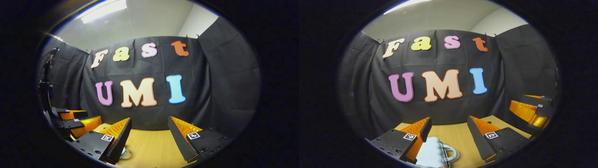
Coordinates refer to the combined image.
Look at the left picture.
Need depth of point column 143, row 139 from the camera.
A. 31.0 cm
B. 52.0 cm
B.
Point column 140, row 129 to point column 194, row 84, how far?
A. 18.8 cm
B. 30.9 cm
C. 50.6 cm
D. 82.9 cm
D.
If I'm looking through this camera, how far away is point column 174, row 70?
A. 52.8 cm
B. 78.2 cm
B.
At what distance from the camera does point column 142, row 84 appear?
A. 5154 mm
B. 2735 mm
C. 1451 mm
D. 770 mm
D.
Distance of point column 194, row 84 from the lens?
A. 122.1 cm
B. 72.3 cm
B.
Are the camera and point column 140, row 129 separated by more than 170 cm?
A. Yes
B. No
B.
